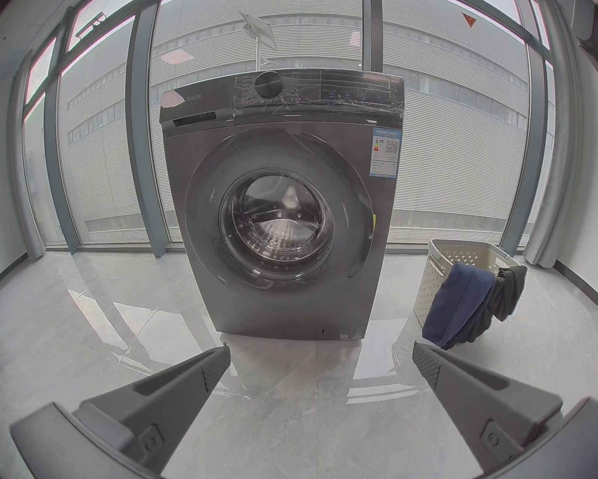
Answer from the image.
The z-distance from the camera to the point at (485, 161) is 40.0 inches.
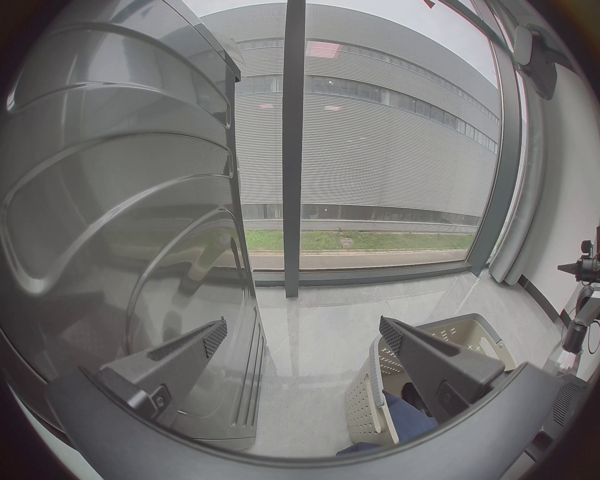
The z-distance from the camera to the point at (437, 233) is 34.5 inches.
